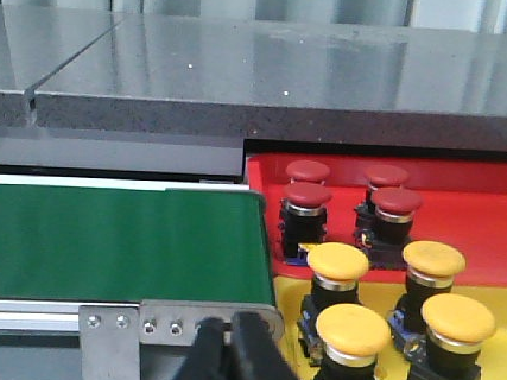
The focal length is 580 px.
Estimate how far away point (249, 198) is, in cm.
45.5
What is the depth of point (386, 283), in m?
0.429
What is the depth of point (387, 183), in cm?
48.4
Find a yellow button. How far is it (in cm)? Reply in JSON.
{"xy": [350, 328], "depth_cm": 30.4}
